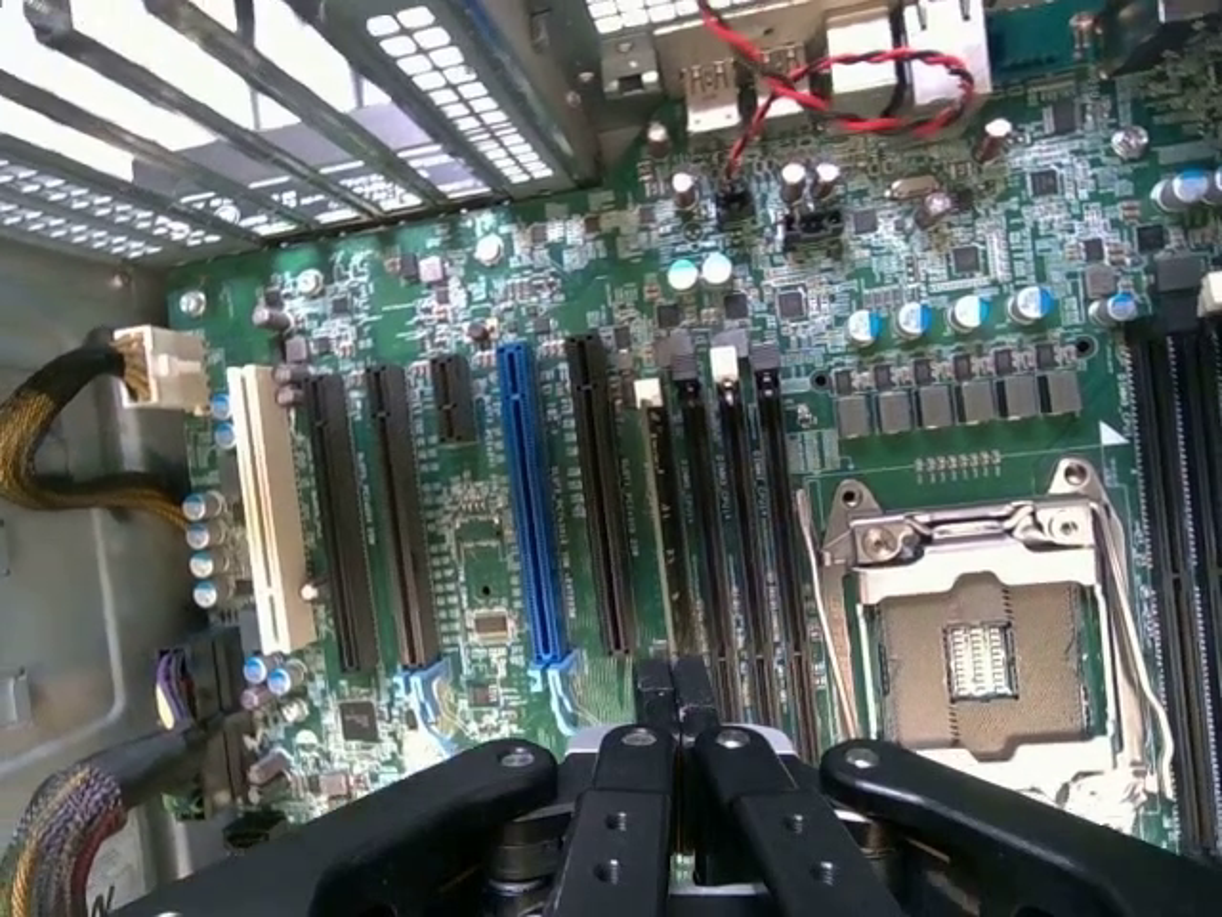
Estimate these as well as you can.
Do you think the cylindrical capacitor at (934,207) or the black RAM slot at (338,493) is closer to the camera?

The cylindrical capacitor.

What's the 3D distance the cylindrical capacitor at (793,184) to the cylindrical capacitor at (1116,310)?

8.5 cm.

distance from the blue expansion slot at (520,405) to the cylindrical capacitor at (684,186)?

7.4 cm.

